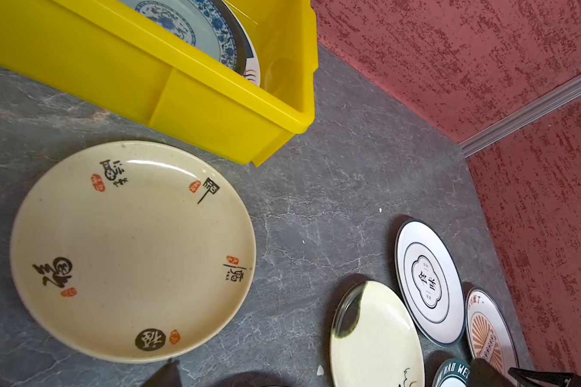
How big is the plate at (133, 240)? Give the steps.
True size ≈ 14.6 cm
Edges: (133, 141), (133, 362)
Size in pixels = 362 - 141 = 221 px
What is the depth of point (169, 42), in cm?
18.0
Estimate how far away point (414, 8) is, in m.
0.507
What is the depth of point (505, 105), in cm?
77.0
